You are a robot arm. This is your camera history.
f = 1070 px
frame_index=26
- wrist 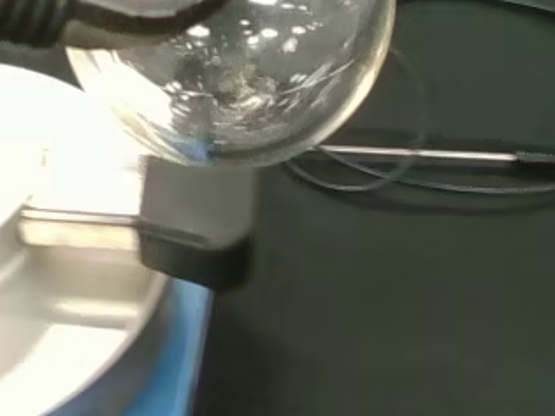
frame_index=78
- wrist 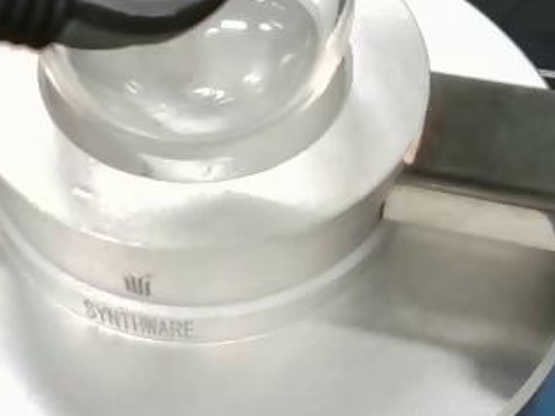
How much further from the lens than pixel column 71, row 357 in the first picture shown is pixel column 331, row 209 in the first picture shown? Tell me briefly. Roughly 0.160 m farther from the camera.
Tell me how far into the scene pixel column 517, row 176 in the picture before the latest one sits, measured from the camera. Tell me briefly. Pixel column 517, row 176 in the picture before the latest one sits about 0.450 m away.
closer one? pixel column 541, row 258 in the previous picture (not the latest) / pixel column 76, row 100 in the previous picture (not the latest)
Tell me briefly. Pixel column 76, row 100 in the previous picture (not the latest), I think.
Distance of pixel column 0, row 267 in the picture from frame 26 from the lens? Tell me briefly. Roughly 0.273 m.
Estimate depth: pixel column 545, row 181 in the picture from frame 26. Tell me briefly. 0.449 m from the camera.
